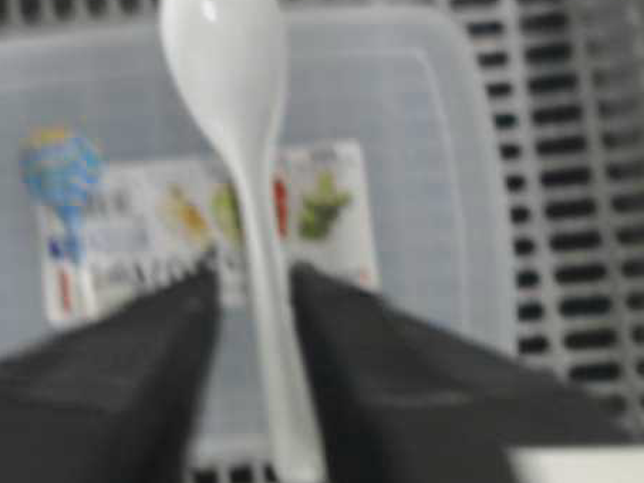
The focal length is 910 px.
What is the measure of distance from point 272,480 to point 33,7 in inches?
9.30

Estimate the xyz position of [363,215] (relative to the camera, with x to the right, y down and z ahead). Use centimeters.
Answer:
(1.4, -0.9, 31.7)

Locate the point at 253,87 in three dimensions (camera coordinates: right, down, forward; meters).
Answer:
(-0.024, -0.053, 0.312)

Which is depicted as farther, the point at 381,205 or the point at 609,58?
the point at 609,58

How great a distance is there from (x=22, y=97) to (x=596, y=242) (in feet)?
0.818

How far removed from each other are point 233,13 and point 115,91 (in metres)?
0.051

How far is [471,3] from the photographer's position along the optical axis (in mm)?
423

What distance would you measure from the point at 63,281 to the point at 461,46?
0.536ft

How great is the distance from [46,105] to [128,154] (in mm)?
35

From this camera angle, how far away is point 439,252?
318 millimetres

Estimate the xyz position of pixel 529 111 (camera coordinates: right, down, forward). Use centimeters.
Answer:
(9.3, -5.8, 40.9)

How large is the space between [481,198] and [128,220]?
123 millimetres

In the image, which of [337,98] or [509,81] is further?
[509,81]

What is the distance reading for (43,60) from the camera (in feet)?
1.047

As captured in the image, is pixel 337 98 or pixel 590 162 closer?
pixel 337 98

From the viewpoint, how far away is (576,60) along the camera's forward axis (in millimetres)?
415

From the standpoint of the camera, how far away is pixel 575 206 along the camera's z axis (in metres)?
0.408

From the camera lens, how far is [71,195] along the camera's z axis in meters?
0.289

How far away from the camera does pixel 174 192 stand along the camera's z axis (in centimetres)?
31.4

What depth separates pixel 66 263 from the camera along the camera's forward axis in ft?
1.005

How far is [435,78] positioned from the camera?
0.327 metres
